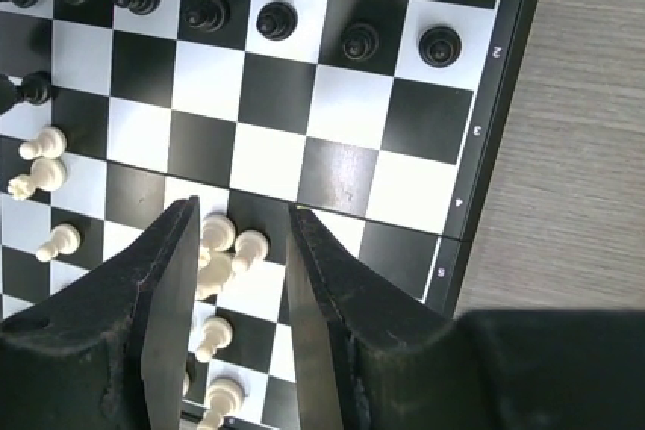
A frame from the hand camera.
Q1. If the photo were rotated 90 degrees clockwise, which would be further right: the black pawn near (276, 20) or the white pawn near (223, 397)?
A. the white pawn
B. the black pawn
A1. B.

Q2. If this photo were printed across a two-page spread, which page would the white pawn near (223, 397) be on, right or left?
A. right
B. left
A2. B.

